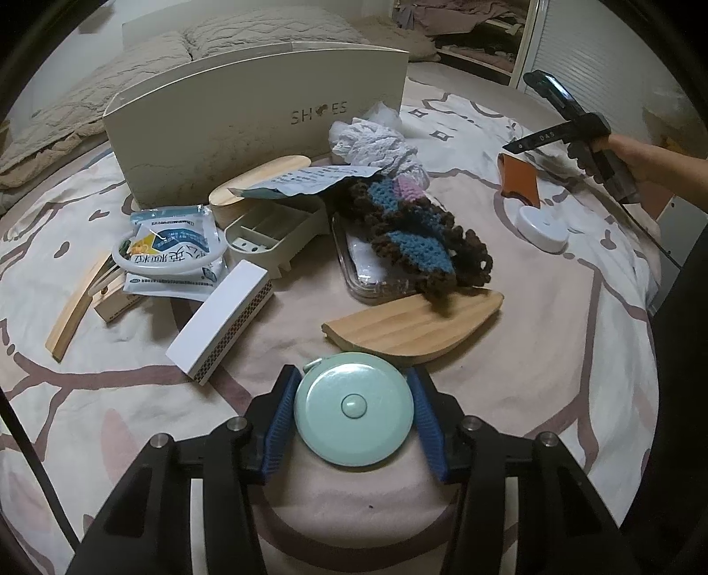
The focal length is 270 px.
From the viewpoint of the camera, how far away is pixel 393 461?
0.100 meters

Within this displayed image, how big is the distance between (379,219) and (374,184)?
3.1 cm

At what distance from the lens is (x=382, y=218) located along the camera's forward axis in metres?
0.130

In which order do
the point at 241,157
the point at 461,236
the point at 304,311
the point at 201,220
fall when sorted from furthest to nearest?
the point at 241,157
the point at 201,220
the point at 304,311
the point at 461,236

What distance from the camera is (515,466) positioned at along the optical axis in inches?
2.36

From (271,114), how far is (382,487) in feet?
0.855

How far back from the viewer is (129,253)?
125 mm

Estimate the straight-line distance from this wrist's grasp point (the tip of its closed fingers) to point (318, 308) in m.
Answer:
0.039

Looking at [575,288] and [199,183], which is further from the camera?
[199,183]

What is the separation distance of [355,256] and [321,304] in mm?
32

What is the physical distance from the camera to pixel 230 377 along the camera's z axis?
0.118 meters

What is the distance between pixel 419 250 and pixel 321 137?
0.187 meters

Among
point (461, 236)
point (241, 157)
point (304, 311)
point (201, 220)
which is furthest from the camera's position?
point (241, 157)

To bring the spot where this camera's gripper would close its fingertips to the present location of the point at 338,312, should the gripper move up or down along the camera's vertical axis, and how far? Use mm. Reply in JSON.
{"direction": "up", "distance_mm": 30}

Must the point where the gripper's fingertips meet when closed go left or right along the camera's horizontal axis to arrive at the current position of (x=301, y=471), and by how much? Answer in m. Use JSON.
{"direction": "left", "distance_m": 0.021}

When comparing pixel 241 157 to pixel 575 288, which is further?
pixel 241 157

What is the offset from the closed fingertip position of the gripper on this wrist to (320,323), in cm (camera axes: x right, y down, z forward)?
(-1.6, -2.5, 0.7)

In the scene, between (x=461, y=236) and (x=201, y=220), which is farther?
(x=201, y=220)

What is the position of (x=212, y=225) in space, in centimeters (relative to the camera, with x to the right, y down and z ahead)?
(-10.0, -5.6, 17.1)

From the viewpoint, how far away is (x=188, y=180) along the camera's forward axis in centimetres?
17.4

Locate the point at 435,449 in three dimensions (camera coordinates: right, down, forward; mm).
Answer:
(26, 46, 74)

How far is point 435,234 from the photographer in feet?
0.414

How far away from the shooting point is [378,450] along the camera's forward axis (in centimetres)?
9.3

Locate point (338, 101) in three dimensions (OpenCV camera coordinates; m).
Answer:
(-0.012, -0.195, 0.209)

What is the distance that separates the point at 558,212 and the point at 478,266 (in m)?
0.221

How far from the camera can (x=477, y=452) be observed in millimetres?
62

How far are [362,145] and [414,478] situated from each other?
208 mm
